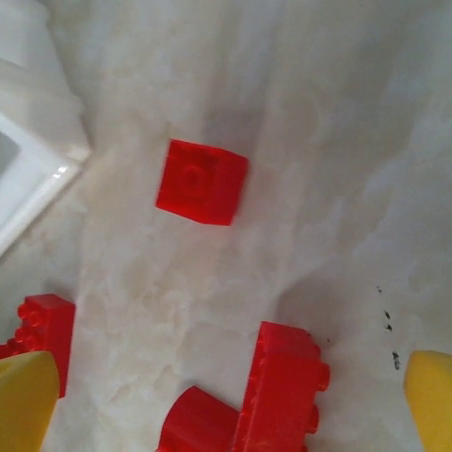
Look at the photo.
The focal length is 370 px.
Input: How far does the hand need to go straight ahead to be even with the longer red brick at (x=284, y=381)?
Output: About 19 millimetres, forward only.
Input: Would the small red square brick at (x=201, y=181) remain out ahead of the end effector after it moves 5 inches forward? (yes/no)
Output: no
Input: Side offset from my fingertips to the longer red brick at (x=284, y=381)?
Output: Maybe 18 millimetres right.
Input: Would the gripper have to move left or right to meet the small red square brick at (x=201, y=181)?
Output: Pretty sure it's left.
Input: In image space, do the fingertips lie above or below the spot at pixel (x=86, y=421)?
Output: The fingertips appear above the spot at pixel (x=86, y=421) in the picture.
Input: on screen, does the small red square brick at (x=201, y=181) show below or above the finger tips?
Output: The small red square brick at (x=201, y=181) appears above the finger tips in the picture.
